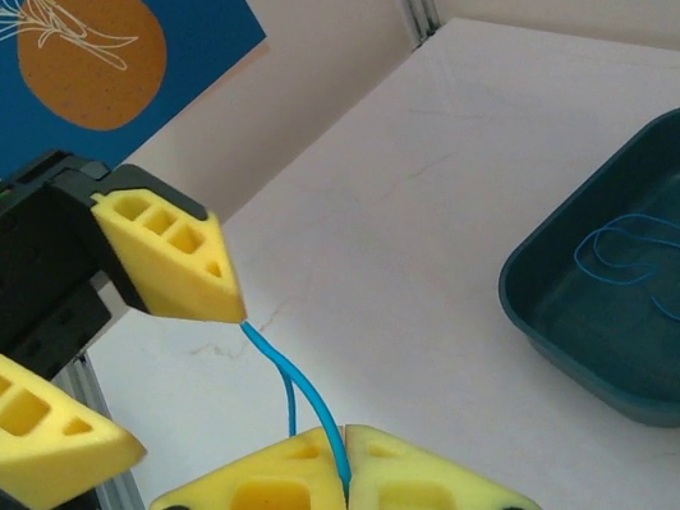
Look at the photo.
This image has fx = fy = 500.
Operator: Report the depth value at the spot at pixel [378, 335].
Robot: Maybe 0.468 m.
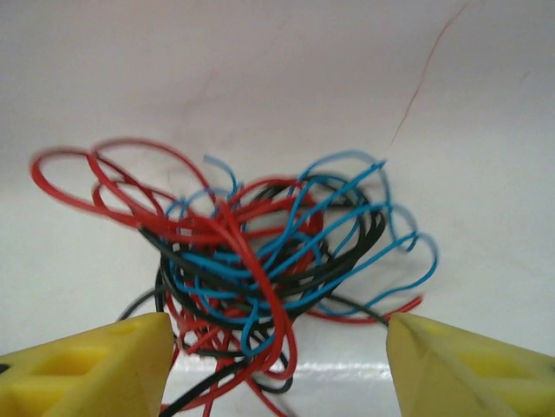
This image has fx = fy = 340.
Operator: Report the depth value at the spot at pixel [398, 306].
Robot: Maybe 0.167 m.
